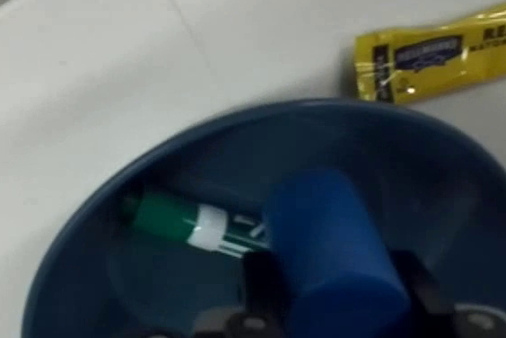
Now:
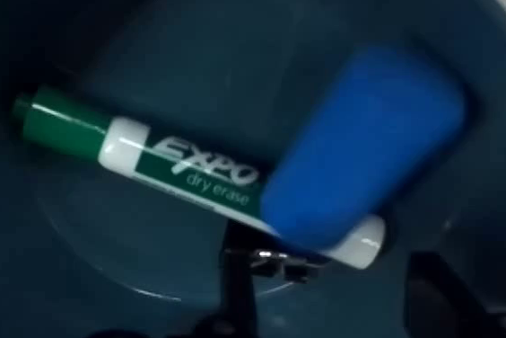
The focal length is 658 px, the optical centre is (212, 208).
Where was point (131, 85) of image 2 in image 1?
[206, 185]
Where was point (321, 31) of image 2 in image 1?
[351, 153]
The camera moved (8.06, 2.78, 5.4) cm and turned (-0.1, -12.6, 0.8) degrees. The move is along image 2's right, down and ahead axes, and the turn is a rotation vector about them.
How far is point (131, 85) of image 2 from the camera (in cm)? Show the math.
Same point in image 1: (206, 185)
Lens distortion: small
Corrected for the turn = (206, 185) rotated by (0.1, 12.6, -0.8) degrees = (352, 182)
Disparity in x = 352 - 131 = 221 px
Pixels from centre = 352 - 212 = 140 px
Depth = (focal length * move right - pixels from centre * move ahead) / disparity = (658 * 8.06 - 140 * 5.4) / 221 = (5303.48 - 756) / 221 = 4547.48 / 221 = 20.6 cm
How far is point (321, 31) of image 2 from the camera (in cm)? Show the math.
Same point in image 1: (351, 153)
Lens distortion: small
Corrected for the turn = (351, 153) rotated by (0.1, 12.6, -0.8) degrees = (511, 145)
Disparity in x = 511 - 321 = 190 px
Pixels from centre = 511 - 212 = 299 px
Depth = (focal length * move right - pixels from centre * move ahead) / disparity = (658 * 8.06 - 299 * 5.4) / 190 = (5303.48 - 1614.6) / 190 = 3688.88 / 190 = 19.4 cm
